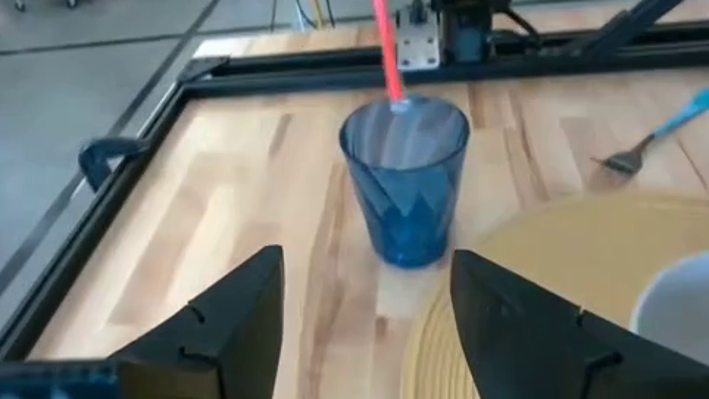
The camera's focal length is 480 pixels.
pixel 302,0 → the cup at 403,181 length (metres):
0.945
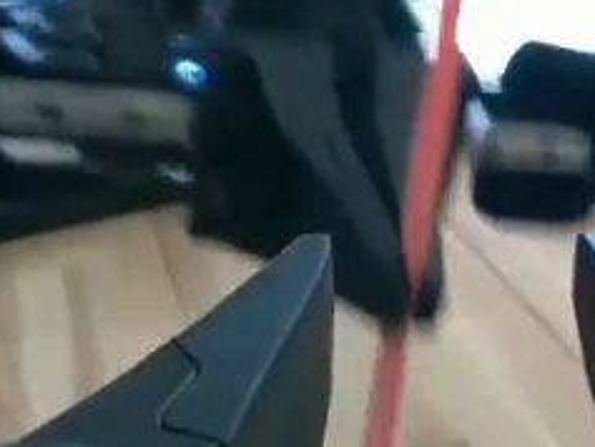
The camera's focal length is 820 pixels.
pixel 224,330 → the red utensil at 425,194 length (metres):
0.094
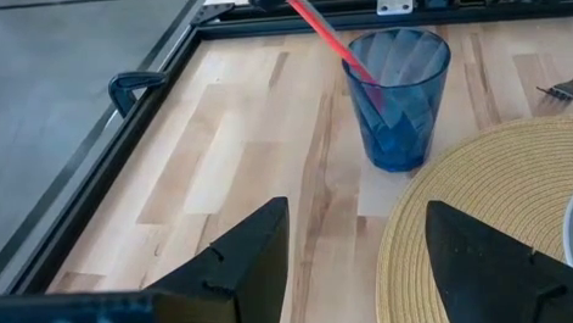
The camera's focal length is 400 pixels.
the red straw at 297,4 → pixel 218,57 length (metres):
0.333
